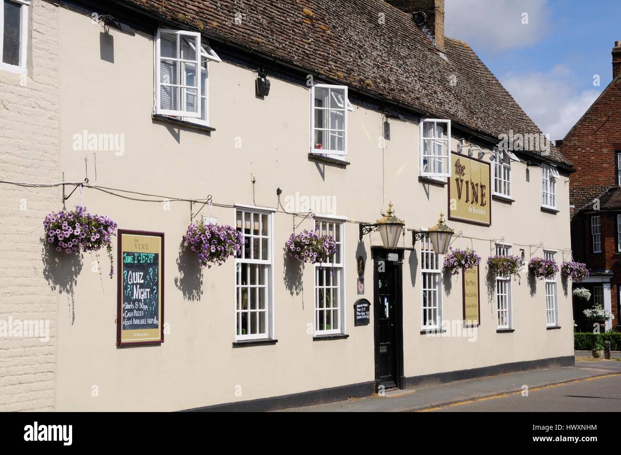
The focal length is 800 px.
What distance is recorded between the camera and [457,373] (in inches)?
747

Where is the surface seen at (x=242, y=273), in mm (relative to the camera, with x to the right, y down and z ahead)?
(-1116, 757, 13211)

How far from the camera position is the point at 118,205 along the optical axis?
10.9m

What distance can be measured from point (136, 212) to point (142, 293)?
1.14m

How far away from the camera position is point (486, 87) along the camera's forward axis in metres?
24.8

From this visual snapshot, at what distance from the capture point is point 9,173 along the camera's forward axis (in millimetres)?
9453

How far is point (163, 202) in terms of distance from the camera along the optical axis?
11.6 meters

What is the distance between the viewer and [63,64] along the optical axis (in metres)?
10.2

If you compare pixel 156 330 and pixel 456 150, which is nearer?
pixel 156 330

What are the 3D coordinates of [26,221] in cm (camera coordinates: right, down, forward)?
(-339, -7, 954)

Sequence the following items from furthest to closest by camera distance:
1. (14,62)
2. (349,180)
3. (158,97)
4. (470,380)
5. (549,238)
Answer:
1. (549,238)
2. (470,380)
3. (349,180)
4. (158,97)
5. (14,62)

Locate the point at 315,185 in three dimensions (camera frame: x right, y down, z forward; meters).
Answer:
(0.08, -0.78, 14.77)

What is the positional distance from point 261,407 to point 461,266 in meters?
7.36

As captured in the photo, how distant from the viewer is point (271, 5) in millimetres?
15500

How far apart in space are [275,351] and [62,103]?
18.3 ft

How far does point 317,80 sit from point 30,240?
23.3 ft

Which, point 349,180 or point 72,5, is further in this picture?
point 349,180

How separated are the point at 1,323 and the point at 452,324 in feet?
39.2

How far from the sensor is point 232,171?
12.9 metres

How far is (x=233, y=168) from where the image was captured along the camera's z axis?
12.9 m

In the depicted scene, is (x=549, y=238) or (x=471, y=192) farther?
(x=549, y=238)

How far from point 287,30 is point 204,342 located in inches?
251

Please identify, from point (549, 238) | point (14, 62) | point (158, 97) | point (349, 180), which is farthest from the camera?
point (549, 238)
